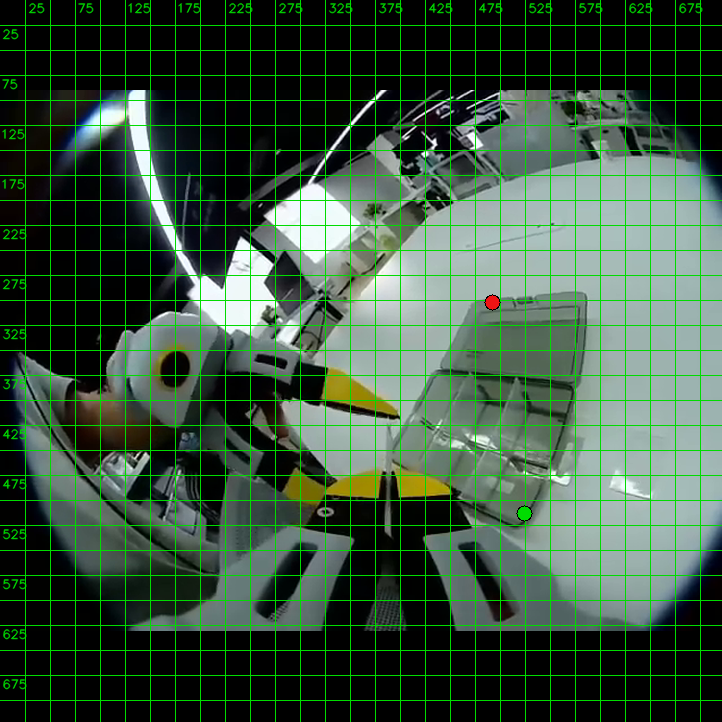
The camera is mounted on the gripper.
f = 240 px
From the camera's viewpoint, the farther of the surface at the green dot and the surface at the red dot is the surface at the red dot.
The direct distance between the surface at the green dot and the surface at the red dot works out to 25.4 cm.
